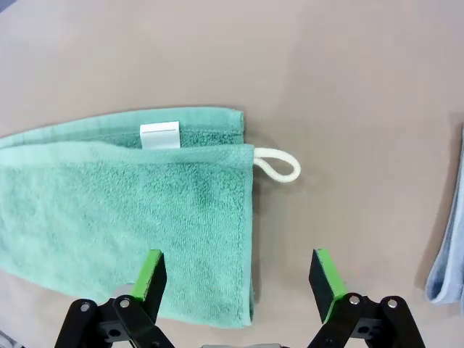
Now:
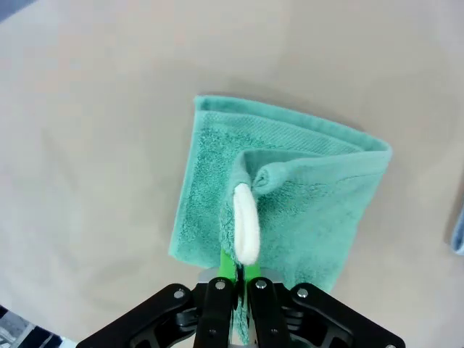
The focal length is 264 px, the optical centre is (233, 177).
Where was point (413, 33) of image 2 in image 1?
[352, 10]
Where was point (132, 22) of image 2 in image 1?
[38, 49]
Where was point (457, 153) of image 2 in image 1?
[431, 174]
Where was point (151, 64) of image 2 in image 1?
[50, 91]
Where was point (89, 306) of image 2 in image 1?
[43, 323]
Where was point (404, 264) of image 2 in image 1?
hidden
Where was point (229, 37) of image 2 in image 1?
[113, 52]
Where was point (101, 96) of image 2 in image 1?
[19, 124]
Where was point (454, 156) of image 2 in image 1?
[426, 178]
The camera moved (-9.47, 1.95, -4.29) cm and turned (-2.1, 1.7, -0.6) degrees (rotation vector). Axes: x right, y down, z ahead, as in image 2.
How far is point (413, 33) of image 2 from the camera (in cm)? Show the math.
Same point in image 1: (352, 10)
Lens distortion: too large to triangulate
Depth by eye ≈ 18.5 cm
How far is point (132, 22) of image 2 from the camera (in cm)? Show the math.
Same point in image 1: (38, 49)
Lens distortion: too large to triangulate
Depth by eye ≈ 21.7 cm
